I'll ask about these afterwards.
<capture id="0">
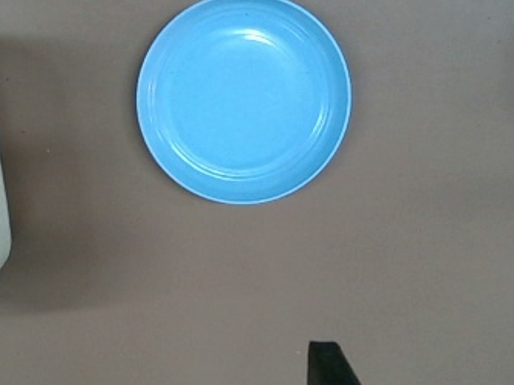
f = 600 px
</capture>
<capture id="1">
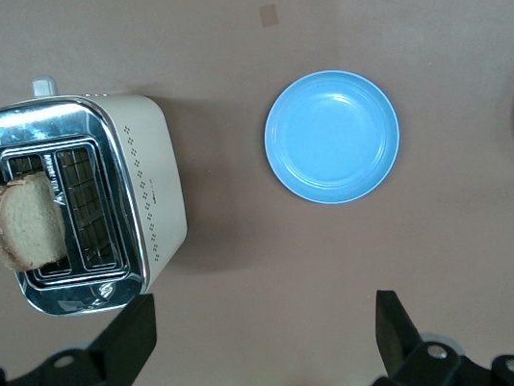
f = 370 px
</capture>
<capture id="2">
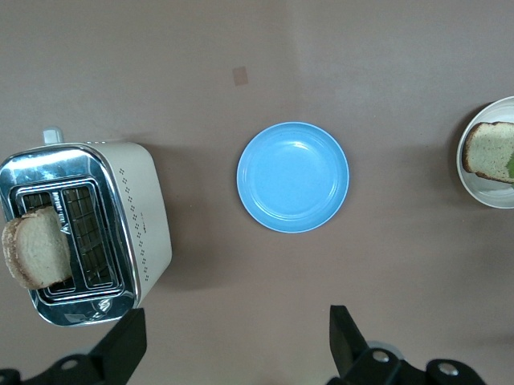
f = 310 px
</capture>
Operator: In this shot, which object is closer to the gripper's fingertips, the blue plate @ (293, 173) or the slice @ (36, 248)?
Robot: slice
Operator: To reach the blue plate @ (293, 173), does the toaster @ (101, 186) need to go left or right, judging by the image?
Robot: right
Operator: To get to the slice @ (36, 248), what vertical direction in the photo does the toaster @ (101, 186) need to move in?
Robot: down
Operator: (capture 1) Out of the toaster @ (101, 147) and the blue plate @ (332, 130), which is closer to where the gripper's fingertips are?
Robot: toaster
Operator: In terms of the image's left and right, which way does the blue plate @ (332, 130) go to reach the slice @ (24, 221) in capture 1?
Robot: left
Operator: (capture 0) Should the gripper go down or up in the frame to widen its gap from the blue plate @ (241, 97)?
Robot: down
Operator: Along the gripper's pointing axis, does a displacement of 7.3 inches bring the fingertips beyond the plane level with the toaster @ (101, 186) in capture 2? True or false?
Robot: False.
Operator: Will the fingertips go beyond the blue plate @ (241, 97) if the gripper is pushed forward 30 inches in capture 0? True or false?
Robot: True.
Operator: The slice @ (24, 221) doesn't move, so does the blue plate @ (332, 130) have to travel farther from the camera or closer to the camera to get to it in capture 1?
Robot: closer
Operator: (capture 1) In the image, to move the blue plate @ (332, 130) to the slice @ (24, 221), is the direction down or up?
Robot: down
